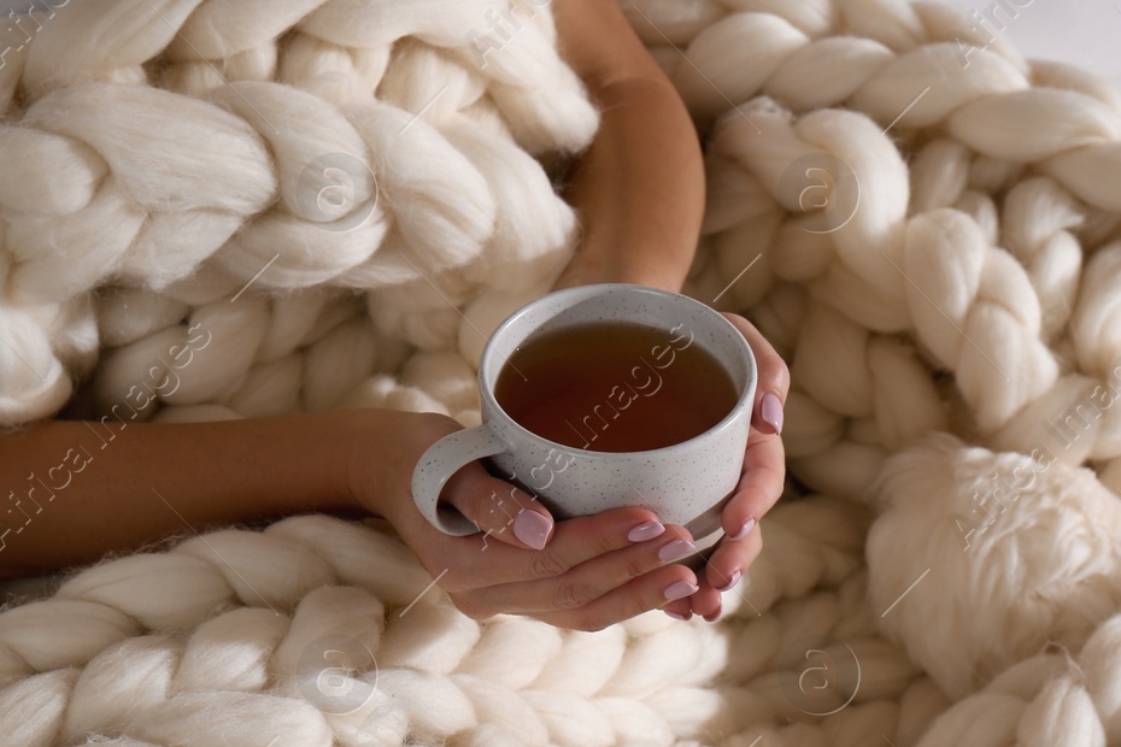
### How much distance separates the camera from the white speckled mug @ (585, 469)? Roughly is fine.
656mm

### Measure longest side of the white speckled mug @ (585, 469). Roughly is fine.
120mm

